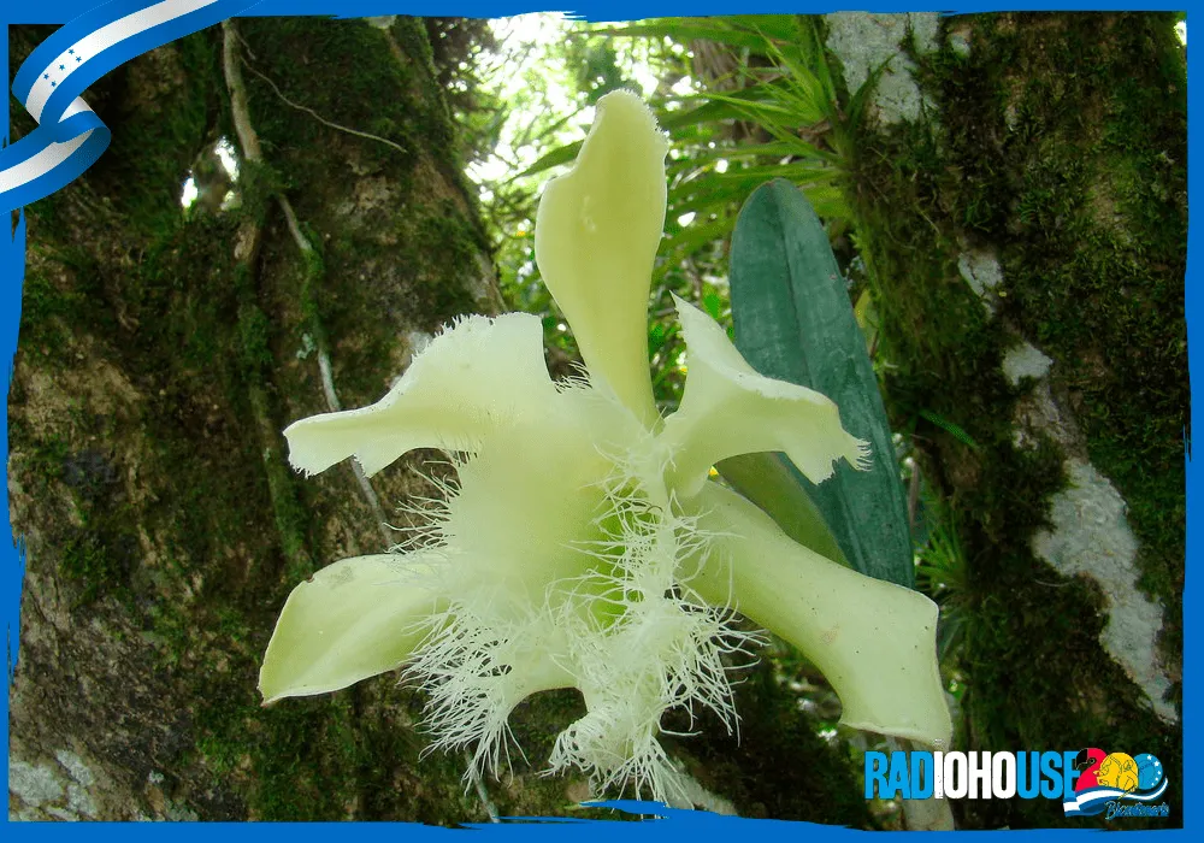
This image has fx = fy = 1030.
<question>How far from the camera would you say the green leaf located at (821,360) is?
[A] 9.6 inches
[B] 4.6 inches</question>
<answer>A</answer>
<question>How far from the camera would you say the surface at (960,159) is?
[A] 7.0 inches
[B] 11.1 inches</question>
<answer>B</answer>
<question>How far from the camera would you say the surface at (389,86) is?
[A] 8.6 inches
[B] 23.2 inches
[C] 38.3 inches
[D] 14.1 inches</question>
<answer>D</answer>
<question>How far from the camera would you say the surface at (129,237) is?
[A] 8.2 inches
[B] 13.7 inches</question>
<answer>B</answer>
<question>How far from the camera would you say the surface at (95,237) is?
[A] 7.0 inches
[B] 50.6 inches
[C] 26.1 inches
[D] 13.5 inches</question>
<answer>D</answer>
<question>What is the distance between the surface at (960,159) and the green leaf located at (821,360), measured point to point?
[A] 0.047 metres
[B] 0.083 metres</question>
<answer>B</answer>
